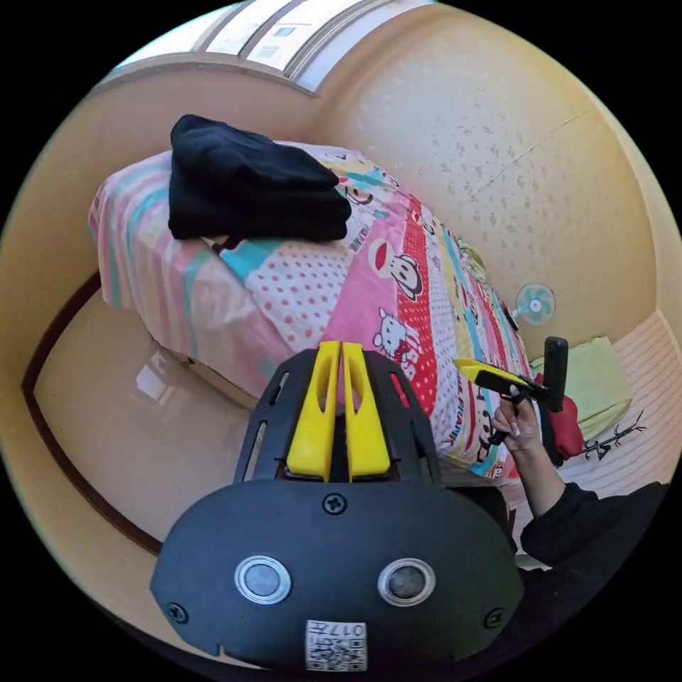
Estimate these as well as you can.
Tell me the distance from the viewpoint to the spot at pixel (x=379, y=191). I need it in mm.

~718 millimeters

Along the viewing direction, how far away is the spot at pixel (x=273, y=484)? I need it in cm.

~4.9 centimeters

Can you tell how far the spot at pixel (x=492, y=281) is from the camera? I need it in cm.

~143.8 centimeters

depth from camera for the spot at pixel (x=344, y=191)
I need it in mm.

~497 millimeters

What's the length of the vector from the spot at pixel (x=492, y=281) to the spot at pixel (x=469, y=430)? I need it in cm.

~171.3 centimeters

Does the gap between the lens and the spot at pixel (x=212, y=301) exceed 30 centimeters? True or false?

false

